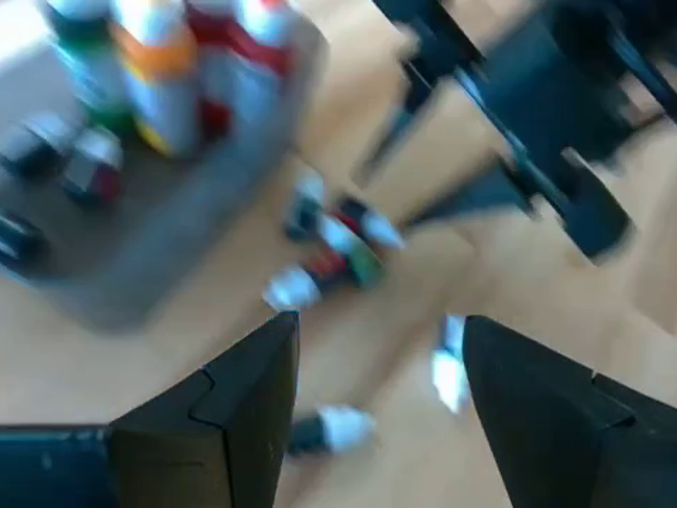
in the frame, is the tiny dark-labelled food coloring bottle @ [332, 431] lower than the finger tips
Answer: Yes
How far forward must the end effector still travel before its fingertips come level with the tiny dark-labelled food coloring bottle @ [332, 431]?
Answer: 8.5 centimeters
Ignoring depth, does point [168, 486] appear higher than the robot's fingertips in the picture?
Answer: No
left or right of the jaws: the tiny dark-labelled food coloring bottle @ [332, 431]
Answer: Left
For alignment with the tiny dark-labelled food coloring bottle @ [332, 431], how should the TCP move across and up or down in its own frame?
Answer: 1.9 centimeters left, 10.1 centimeters down
